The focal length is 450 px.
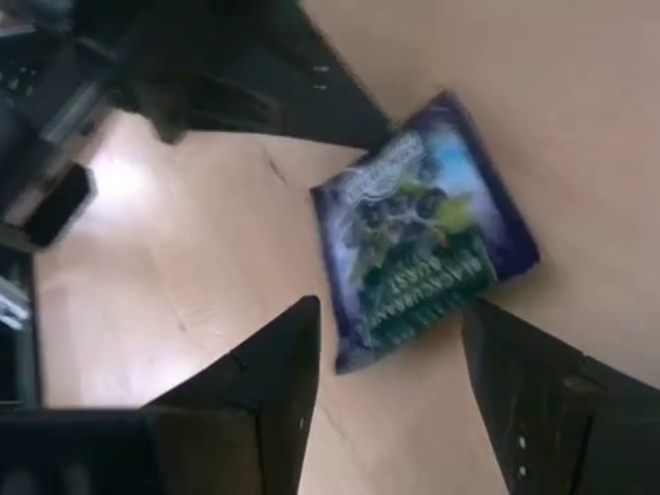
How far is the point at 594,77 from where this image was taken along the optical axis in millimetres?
110

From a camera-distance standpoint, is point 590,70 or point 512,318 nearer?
point 512,318

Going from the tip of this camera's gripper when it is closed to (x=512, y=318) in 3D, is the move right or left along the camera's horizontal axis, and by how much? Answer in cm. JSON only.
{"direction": "right", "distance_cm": 2.1}

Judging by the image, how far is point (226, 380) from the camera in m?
0.066

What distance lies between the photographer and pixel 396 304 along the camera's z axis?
122mm

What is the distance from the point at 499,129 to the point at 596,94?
0.025m

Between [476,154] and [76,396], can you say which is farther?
[76,396]

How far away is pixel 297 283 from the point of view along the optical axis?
16.5 centimetres

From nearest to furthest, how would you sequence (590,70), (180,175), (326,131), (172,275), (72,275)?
1. (590,70)
2. (326,131)
3. (172,275)
4. (180,175)
5. (72,275)

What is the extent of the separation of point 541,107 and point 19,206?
0.144 meters

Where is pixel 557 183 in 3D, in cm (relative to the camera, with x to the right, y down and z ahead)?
(5.8, -1.6, 11.0)

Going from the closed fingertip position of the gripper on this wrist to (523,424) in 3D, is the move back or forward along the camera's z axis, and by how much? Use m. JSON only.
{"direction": "back", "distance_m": 0.033}

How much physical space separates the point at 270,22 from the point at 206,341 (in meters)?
0.128

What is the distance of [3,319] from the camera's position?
15.15 inches

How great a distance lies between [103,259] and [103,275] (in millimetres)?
13

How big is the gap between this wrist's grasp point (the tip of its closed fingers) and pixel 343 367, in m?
0.029

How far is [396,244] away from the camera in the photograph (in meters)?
0.129

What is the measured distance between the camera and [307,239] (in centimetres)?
16.8

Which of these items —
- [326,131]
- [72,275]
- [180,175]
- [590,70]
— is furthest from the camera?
[72,275]

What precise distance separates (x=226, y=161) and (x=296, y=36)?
0.312 feet

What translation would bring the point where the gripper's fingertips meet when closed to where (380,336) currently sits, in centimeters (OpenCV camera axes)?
(-0.3, 0.6, 1.4)

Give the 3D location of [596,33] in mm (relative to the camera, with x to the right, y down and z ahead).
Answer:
(70, -56, 113)

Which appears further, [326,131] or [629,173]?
[326,131]

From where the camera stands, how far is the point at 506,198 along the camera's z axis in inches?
4.49

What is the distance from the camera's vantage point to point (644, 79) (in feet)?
0.334

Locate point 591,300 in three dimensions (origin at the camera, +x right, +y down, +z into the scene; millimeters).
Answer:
(59, 12, 98)

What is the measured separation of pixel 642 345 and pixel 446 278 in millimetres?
45
